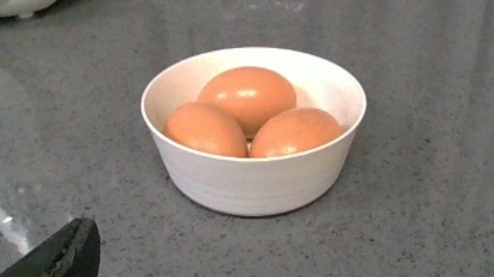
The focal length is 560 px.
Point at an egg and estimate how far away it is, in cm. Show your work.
Pixel: (301, 129)
Endpoints: (254, 139), (338, 122)
Size in pixels = sqrt((338 - 254)**2 + (139 - 122)**2) = 86 px
Real size ~ 4.4 cm
Distance from the camera = focal length * real size / size in pixels = 560 * 4.4 / 86 = 28.7 cm
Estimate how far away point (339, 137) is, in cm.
26.6
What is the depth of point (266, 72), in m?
0.33
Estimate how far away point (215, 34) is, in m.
0.49
